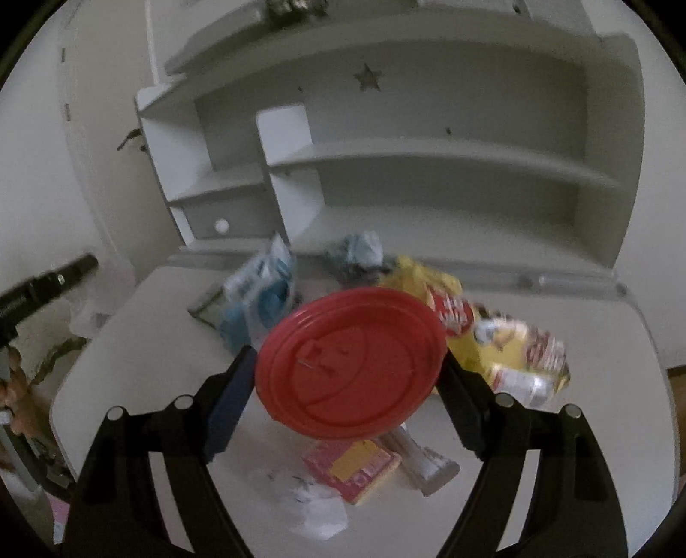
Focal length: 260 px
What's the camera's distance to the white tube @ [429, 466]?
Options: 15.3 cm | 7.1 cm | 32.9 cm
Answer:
15.3 cm
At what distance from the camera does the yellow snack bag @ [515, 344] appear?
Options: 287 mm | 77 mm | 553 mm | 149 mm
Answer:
149 mm
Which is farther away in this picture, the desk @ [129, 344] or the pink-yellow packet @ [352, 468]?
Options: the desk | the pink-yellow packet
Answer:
the desk
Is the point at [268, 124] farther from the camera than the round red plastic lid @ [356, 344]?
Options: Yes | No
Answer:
Yes
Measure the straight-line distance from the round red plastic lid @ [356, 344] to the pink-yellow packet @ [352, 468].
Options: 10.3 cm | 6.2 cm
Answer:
10.3 cm
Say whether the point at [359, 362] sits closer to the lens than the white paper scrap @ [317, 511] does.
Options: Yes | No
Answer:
Yes
